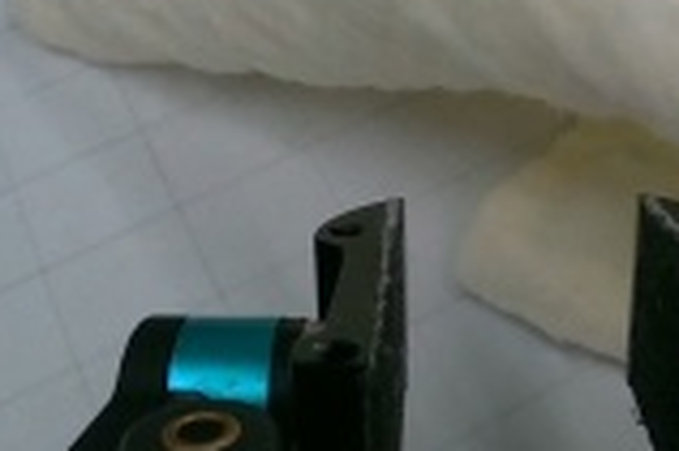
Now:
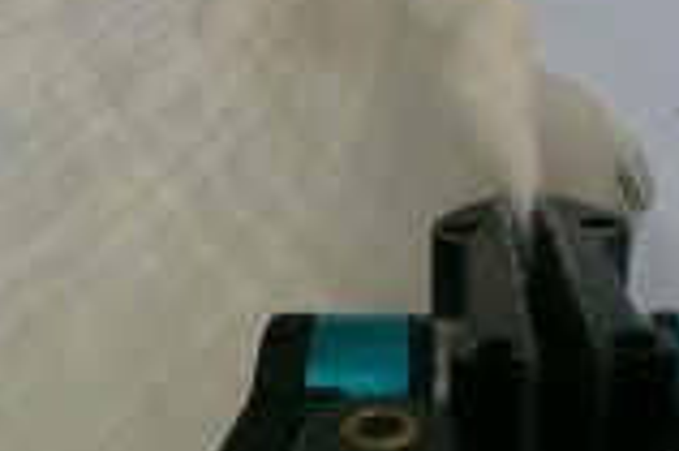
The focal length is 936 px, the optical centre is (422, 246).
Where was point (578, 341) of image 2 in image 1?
on the gripper
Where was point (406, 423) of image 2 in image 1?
on the gripper
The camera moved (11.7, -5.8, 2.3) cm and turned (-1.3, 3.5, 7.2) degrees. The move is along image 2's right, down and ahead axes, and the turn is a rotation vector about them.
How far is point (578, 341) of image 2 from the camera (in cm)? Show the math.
Match in image 1: it moves with the camera, so can't triangulate
Estimated depth ~ 8.2 cm
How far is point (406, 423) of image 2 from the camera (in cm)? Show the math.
Match in image 1: it moves with the camera, so can't triangulate
Estimated depth ~ 7.1 cm
